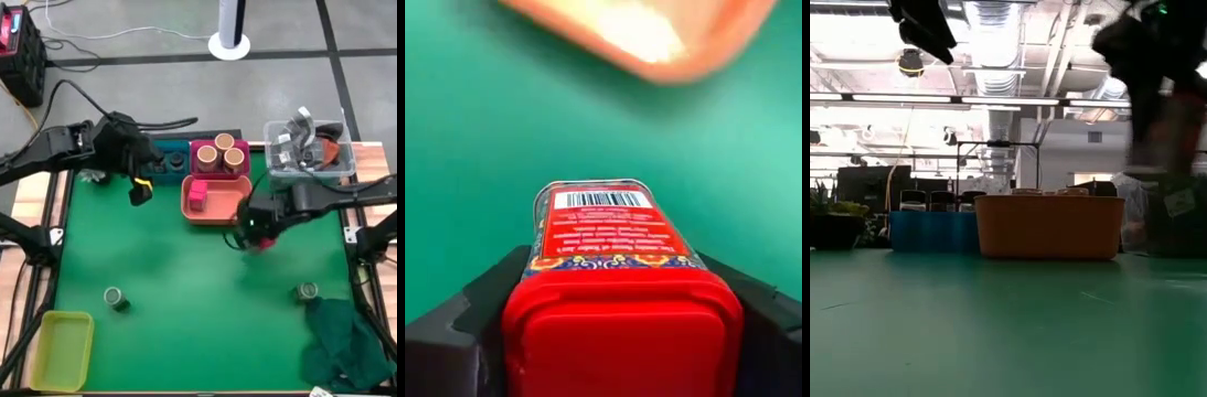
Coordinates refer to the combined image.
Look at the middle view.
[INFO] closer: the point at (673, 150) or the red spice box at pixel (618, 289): The red spice box at pixel (618, 289)
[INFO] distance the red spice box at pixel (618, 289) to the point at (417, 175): 23.2 centimeters
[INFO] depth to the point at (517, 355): 6.5 centimeters
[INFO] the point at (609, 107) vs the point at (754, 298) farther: The point at (609, 107)
